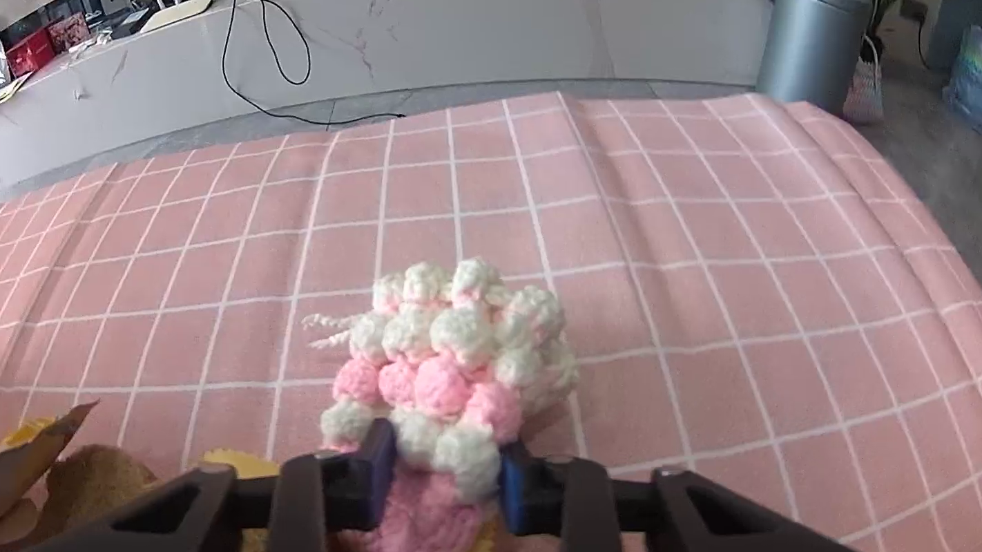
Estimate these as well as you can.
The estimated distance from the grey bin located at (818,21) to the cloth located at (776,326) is one hundred nine centimetres.
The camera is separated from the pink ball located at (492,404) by twelve centimetres.
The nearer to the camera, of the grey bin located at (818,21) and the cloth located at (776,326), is the cloth.
